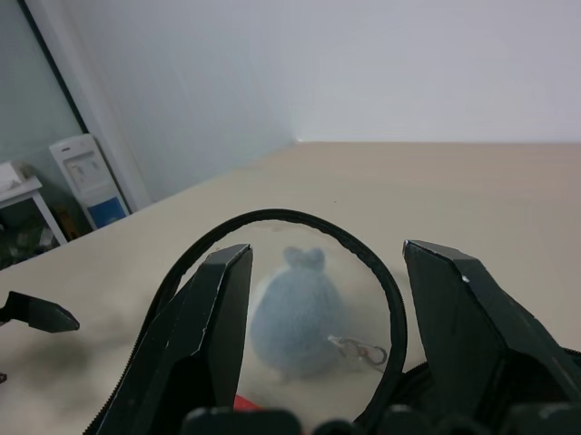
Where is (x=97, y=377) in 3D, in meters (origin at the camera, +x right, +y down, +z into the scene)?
(-0.164, 0.140, 0.309)

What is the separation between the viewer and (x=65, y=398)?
0.297 m

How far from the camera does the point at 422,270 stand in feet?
0.299

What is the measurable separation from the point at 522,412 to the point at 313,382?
7.50 inches

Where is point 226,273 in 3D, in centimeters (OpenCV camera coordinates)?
(-1.3, 1.2, 7.6)

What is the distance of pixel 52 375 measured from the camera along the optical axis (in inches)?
12.87

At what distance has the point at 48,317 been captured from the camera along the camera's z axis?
0.989ft

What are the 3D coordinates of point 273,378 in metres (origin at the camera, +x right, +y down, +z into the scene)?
(-0.008, 0.108, 0.238)

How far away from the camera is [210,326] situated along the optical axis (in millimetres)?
63

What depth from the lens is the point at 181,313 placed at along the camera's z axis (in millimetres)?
66

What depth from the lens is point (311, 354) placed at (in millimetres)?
225

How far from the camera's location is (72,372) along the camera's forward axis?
12.75 inches

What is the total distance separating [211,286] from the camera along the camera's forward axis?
0.072 metres
